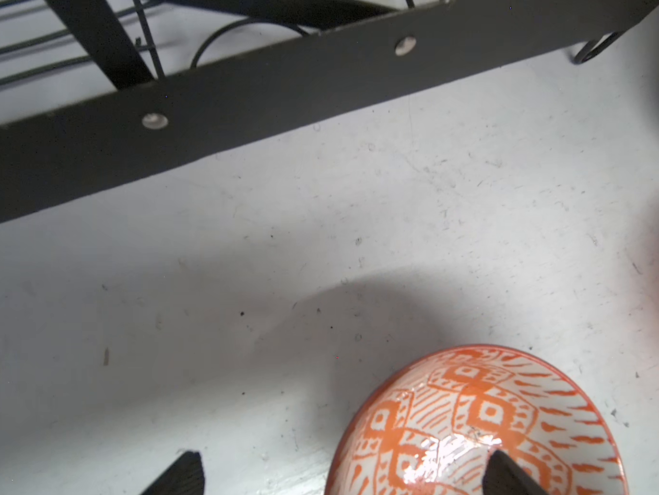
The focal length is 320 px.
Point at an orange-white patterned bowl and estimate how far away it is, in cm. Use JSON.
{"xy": [481, 399], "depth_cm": 16.0}
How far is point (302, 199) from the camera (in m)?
0.174
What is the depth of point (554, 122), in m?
0.193
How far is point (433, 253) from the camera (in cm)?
18.0
